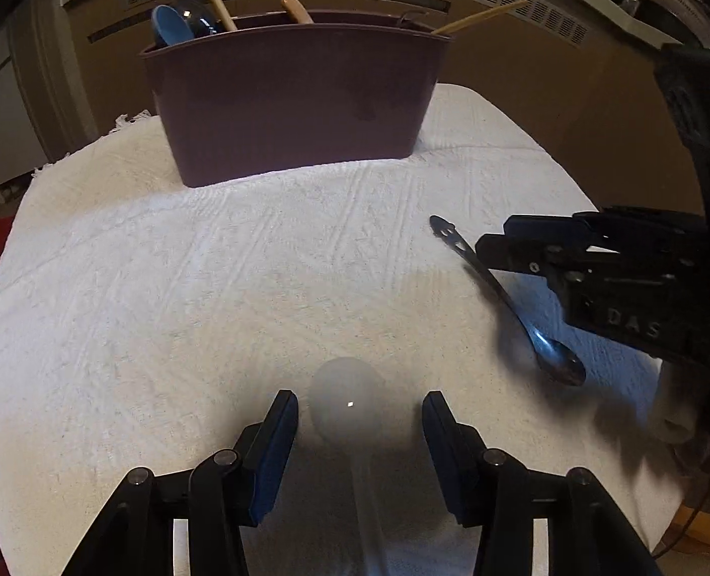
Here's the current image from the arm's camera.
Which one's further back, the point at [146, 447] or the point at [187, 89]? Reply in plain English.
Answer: The point at [187, 89] is further away.
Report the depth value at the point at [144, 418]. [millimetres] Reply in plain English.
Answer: It's 109 mm away.
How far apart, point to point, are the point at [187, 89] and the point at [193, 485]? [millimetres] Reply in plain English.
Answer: They're about 182 mm apart.
